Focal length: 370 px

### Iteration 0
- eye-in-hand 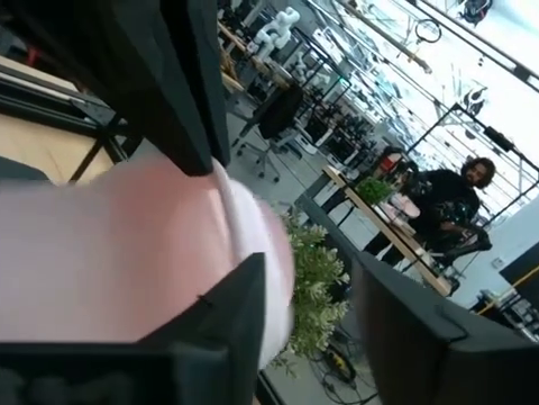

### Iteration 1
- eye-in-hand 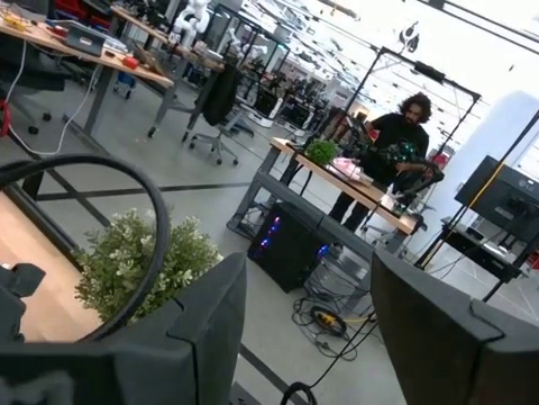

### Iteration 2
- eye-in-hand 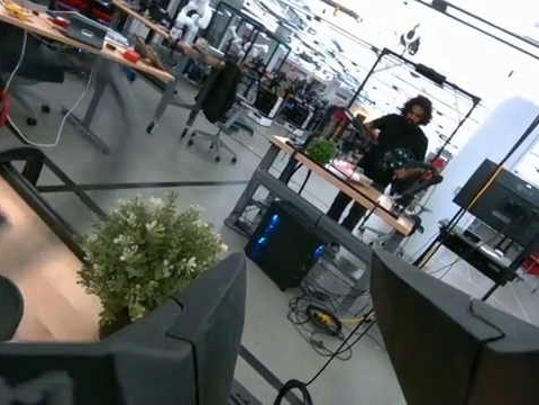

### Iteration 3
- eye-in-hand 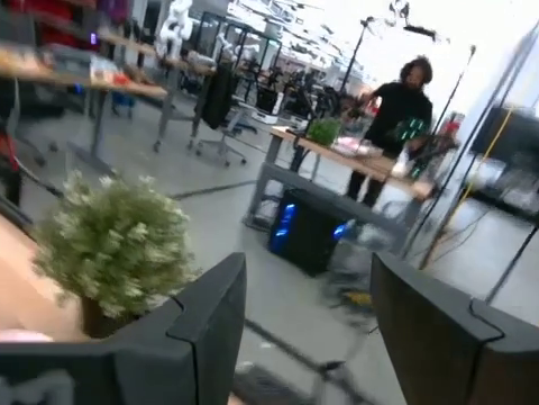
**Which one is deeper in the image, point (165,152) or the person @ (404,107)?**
point (165,152)

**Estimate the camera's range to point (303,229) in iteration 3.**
about 2.56 m

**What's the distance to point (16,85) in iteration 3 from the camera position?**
about 2.30 m

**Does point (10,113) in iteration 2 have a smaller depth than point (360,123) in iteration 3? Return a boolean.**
true

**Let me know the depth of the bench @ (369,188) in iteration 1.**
about 2.77 m

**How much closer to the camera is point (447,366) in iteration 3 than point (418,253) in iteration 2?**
2.79 m

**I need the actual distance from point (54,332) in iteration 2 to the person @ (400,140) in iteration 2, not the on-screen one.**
about 2.90 m

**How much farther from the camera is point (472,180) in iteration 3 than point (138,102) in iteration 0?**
2.27 m

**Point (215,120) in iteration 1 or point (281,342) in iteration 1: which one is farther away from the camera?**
point (215,120) in iteration 1

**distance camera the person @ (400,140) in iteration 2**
about 2.95 m

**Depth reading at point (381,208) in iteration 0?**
about 2.68 m

